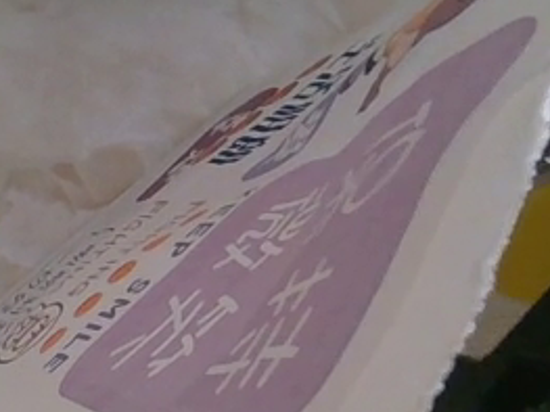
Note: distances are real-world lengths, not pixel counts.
The vector from pixel column 197, row 113 to pixel column 34, row 180 has a length of 8.1 cm.
The nearer to the camera, of pixel column 34, row 180 and pixel column 228, row 44, is pixel column 34, row 180.
Pixel column 76, row 51 has a depth from the camera of 34.4 cm.
From where the picture was taken, pixel column 113, row 34 is about 35.4 cm away.
The range from the camera to pixel column 197, row 113 is 36.9 cm.
The camera sees pixel column 157, row 162 at a depth of 35.6 cm.
The camera is separated from pixel column 15, row 157 by 32.5 cm.
